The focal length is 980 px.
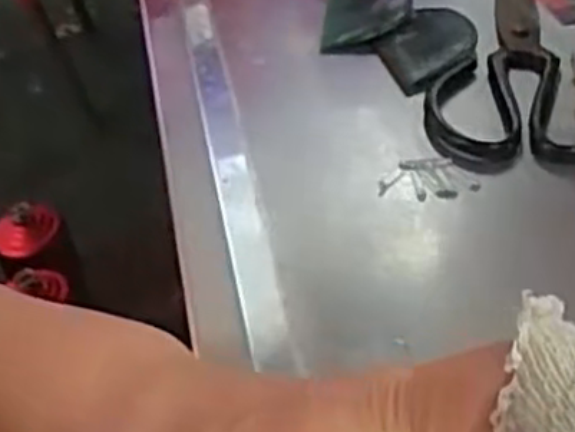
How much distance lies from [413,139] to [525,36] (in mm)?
116

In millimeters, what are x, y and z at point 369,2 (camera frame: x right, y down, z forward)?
(51, -132, 614)

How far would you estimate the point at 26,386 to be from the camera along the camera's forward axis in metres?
0.263

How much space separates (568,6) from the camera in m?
0.630

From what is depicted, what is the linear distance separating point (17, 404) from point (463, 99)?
36.7 centimetres

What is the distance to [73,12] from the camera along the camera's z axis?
73.28 inches

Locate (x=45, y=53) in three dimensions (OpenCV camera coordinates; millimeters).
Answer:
(-421, -280, 1767)

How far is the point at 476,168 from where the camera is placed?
50.4 cm

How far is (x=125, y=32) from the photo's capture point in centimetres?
183.8

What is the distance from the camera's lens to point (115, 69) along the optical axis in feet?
5.771

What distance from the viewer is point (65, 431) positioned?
0.253 m

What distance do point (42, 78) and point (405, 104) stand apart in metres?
1.308

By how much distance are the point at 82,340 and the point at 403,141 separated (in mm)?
284

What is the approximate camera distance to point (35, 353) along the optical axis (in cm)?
27.1

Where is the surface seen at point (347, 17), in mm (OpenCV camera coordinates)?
(37, -120, 606)

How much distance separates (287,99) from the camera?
559 millimetres
